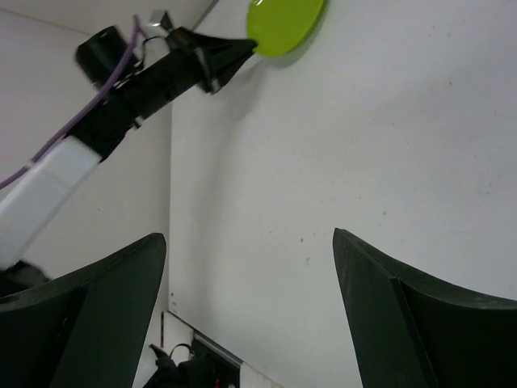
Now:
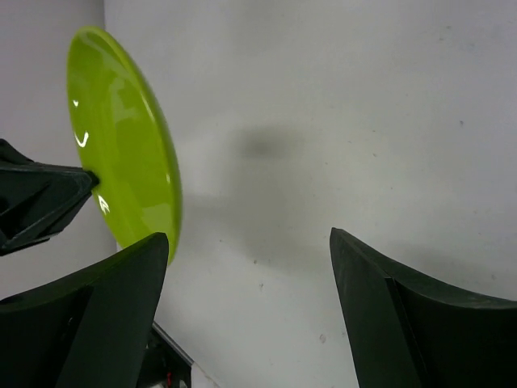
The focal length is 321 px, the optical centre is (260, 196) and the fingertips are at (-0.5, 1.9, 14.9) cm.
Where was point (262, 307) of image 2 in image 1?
[308, 279]
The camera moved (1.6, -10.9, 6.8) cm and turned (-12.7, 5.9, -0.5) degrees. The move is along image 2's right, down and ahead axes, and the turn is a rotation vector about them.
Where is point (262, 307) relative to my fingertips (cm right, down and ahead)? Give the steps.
Match in image 1: (308, 279)
Lens distortion: small
Without the rotation = (308, 279) rotated by (12.7, -5.9, 0.5) degrees = (273, 206)
Parallax in y = 206 - 307 = -101 px
Pixels from centre = 206 - 196 = 10 px
Depth = (focal length · move down - pixels from centre · move ahead) / parallax = (321 · (-10.9) - 10 · 6.8) / (-101) = (-3498.9 - 68) / (-101) = -3566.9 / (-101) = 35.3 cm
Right of the camera = (x - centre x) · depth / focal length = (262 - 260) · 35.3 / 321 = 0.2 cm
Down from the camera = (y - centre y) · depth / focal length = (307 - 196) · 35.3 / 321 = 12.2 cm
From the fingertips = (right, down, depth) - fingertips = (0.2, 12.2, 35.3) - (-0.5, 1.9, 14.9) = (0.7, 10.3, 20.4) cm
Would closing now pinch that exact spot? no
